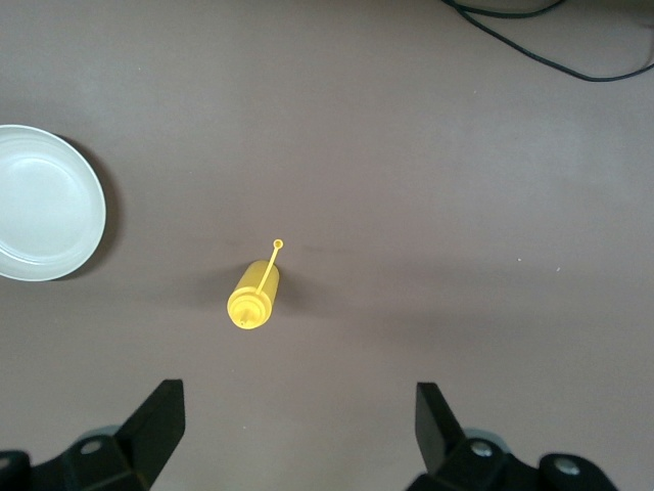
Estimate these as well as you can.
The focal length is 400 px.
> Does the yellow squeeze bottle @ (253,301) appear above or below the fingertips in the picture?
Above.
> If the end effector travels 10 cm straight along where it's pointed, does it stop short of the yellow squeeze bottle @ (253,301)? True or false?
True.
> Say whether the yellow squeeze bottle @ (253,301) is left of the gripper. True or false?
True.
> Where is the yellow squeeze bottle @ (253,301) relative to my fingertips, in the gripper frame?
Left: 6.6 cm, down: 2.6 cm, forward: 25.0 cm.
